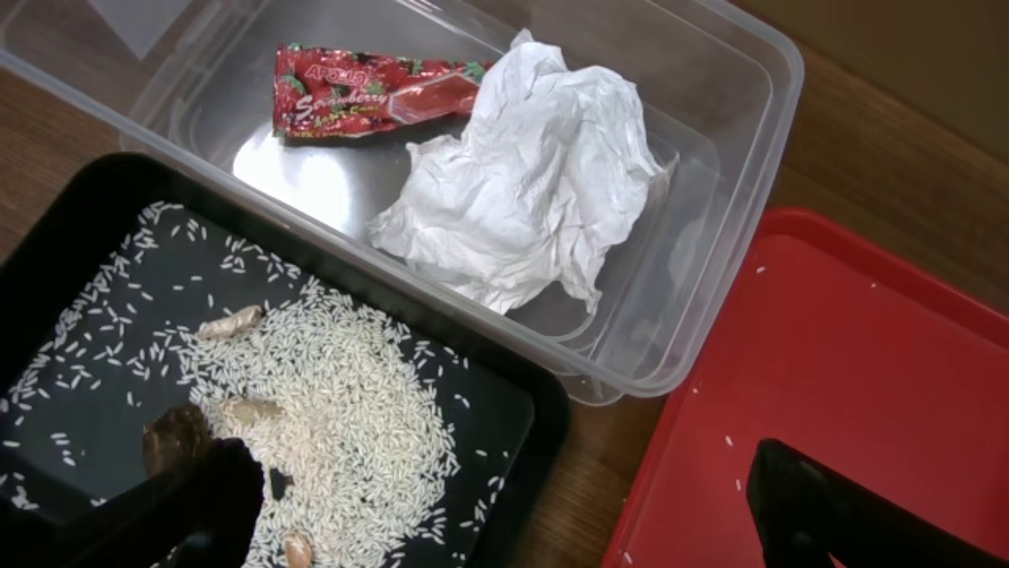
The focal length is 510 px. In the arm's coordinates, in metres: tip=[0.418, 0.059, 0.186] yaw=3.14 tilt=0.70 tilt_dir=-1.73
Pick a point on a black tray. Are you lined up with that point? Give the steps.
Black tray: at (513, 425)
Where the gripper would land if lowered straight down: (456, 425)
Gap right in the picture: about 0.031 m
Gap up in the picture: about 0.000 m
Picture right, in the arm's axes = (cos(yaw), sin(yaw)) = (cos(3.14), sin(3.14)) = (-1.000, 0.002)
Picture up, in the arm's axes = (-sin(yaw), cos(yaw)) = (-0.002, -1.000)
Move = gap right * picture right + gap up * picture up = 0.031 * (-1.000, 0.002) + 0.000 * (-0.002, -1.000) = (-0.031, 0.000) m
New position = tip + move = (0.418, 0.059) + (-0.031, 0.000) = (0.387, 0.059) m
Length of the move = sqrt((-0.031)^2 + 0.000^2) = 0.031 m
Lined up (within 0.02 m)? 0.031 >= 0.02, so no
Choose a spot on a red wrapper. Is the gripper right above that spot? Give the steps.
Red wrapper: at (349, 93)
Where the gripper would land if lowered straight down: (456, 425)
Gap right in the picture: about -0.070 m
Gap up in the picture: about 0.189 m
Picture right, in the arm's axes = (cos(yaw), sin(yaw)) = (cos(3.14), sin(3.14)) = (-1.000, 0.002)
Picture up, in the arm's axes = (-sin(yaw), cos(yaw)) = (-0.002, -1.000)
Move = gap right * picture right + gap up * picture up = -0.070 * (-1.000, 0.002) + 0.189 * (-0.002, -1.000) = (0.070, -0.189) m
New position = tip + move = (0.418, 0.059) + (0.070, -0.189) = (0.488, -0.130) m
Length of the move = sqrt(0.070^2 + (-0.189)^2) = 0.202 m
Lined up (within 0.02 m)? 0.202 >= 0.02, so no
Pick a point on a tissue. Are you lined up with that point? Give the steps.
Tissue: at (513, 212)
Where the gripper would land if lowered straight down: (456, 425)
Gap right in the picture: about 0.024 m
Gap up in the picture: about 0.109 m
Picture right, in the arm's axes = (cos(yaw), sin(yaw)) = (cos(3.14), sin(3.14)) = (-1.000, 0.002)
Picture up, in the arm's axes = (-sin(yaw), cos(yaw)) = (-0.002, -1.000)
Move = gap right * picture right + gap up * picture up = 0.024 * (-1.000, 0.002) + 0.109 * (-0.002, -1.000) = (-0.024, -0.109) m
New position = tip + move = (0.418, 0.059) + (-0.024, -0.109) = (0.394, -0.050) m
Length of the move = sqrt((-0.024)^2 + (-0.109)^2) = 0.112 m
Lined up (within 0.02 m)? 0.112 >= 0.02, so no
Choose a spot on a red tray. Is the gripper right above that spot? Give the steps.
Red tray: at (853, 365)
Where the gripper would land if lowered straight down: (456, 425)
Gap right in the picture: about 0.248 m
Gap up in the picture: about 0.036 m
Picture right, in the arm's axes = (cos(yaw), sin(yaw)) = (cos(3.14), sin(3.14)) = (-1.000, 0.002)
Picture up, in the arm's axes = (-sin(yaw), cos(yaw)) = (-0.002, -1.000)
Move = gap right * picture right + gap up * picture up = 0.248 * (-1.000, 0.002) + 0.036 * (-0.002, -1.000) = (-0.248, -0.036) m
New position = tip + move = (0.418, 0.059) + (-0.248, -0.036) = (0.170, 0.023) m
Length of the move = sqrt((-0.248)^2 + (-0.036)^2) = 0.251 m
Lined up (within 0.02 m)? 0.251 >= 0.02, so no
